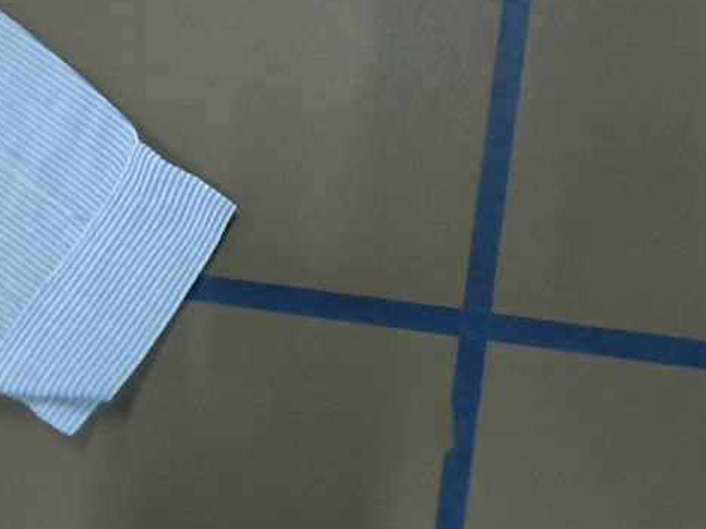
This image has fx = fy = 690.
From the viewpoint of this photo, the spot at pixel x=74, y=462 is 25.1 centimeters away.
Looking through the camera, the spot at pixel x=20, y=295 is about 25.2 centimeters away.
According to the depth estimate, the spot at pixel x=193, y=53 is 26.0 centimeters from the camera.
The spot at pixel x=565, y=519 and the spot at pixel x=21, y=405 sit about 20.0 centimeters from each other.
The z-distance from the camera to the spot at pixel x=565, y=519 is 24.0 centimeters.
